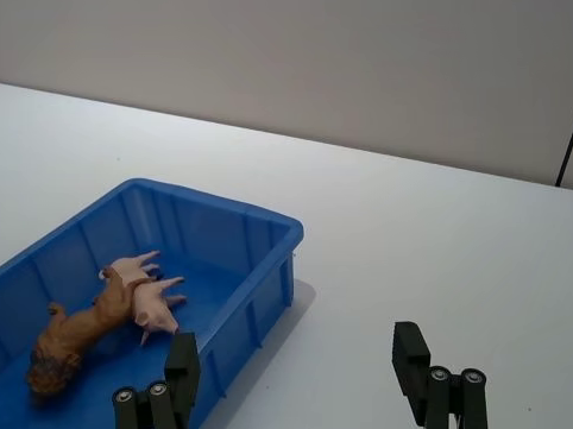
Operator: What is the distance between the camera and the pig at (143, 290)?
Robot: approx. 356 mm
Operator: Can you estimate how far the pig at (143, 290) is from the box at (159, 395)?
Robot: approx. 223 mm
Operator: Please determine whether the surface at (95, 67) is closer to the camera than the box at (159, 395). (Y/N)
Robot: N
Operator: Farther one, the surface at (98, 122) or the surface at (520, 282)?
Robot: the surface at (98, 122)
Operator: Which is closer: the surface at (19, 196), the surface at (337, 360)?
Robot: the surface at (337, 360)
